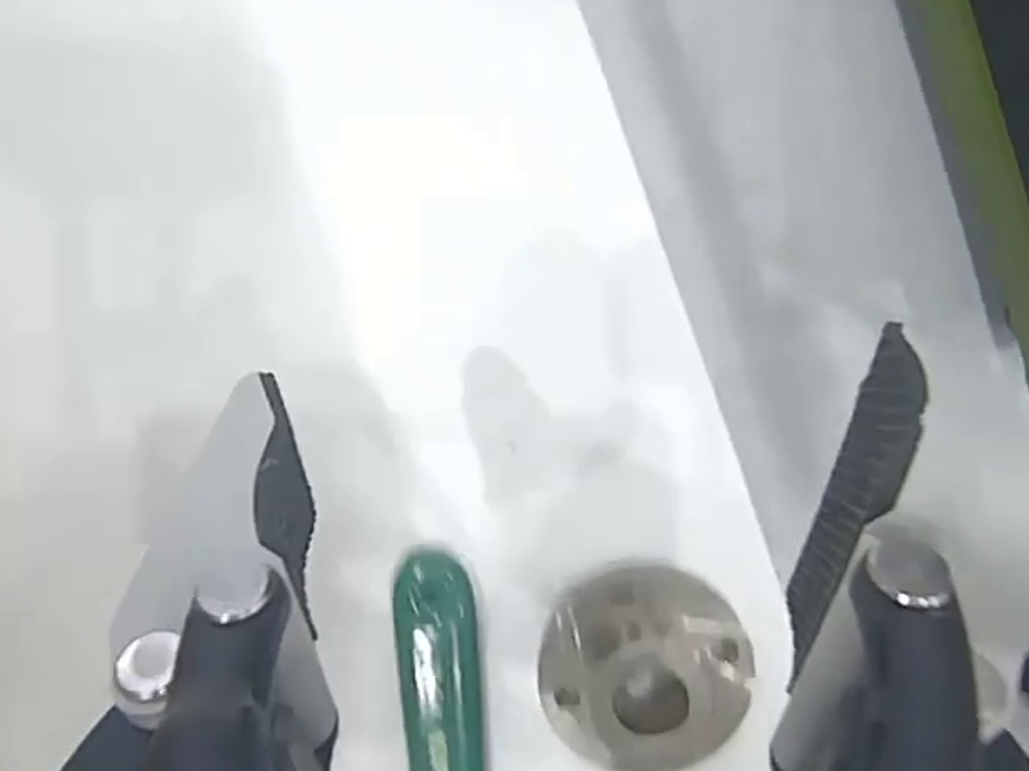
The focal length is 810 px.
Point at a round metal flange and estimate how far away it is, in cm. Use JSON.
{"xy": [647, 665], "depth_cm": 19.6}
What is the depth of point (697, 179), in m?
0.787
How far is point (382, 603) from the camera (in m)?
0.216
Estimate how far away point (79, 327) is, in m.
0.211
